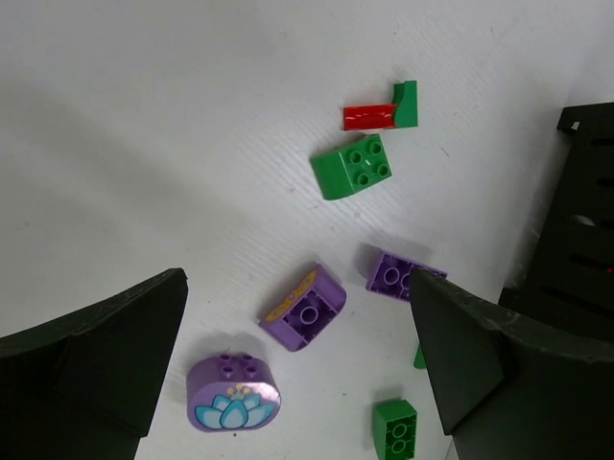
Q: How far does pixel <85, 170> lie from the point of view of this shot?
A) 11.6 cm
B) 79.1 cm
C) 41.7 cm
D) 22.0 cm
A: D
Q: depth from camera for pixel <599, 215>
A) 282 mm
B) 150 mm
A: A
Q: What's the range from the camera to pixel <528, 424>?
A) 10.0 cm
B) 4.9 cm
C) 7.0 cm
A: C
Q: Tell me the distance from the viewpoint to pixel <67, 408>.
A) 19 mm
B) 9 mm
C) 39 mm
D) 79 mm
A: D
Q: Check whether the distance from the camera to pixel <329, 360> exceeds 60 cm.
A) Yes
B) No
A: B
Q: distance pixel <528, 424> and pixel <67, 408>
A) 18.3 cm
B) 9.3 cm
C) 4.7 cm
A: B
